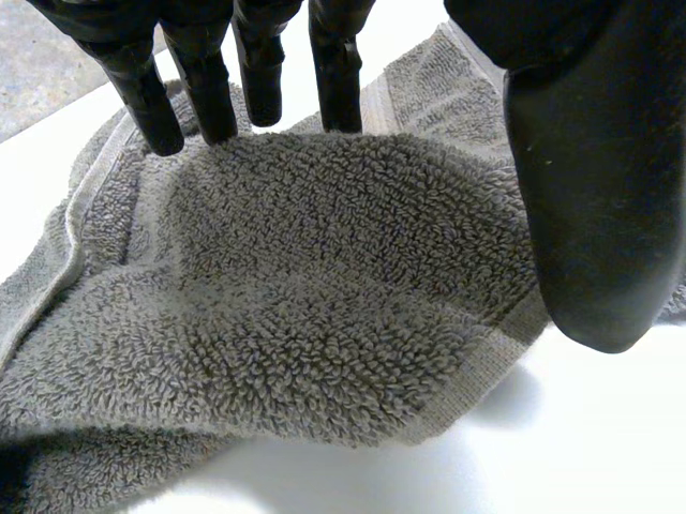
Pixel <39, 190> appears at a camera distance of 47 centimetres.
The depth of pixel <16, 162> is 54 centimetres.
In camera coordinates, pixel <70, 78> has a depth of 64 centimetres.
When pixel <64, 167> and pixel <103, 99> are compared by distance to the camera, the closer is pixel <64, 167>.
